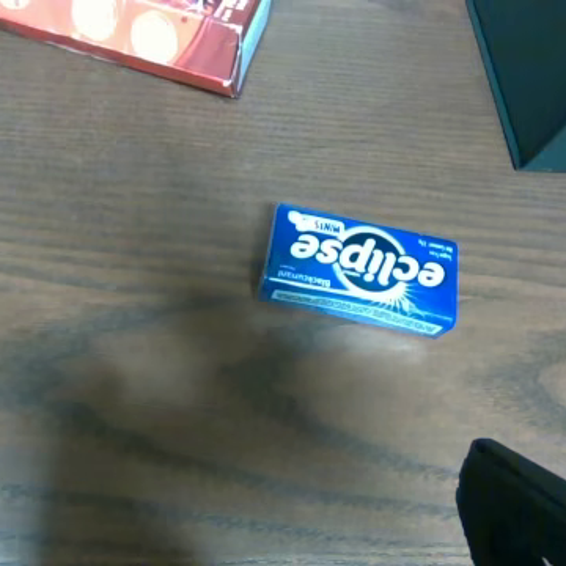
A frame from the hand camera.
### One statement says the red snack box at (183, 40) is right of the image centre; another says it is left. Which should be accepted, the second or the first?
1: the second 2: the first
1

### If the robot was trying to centre the red snack box at (183, 40), did its aim overshoot to the left?
1: yes 2: no
2

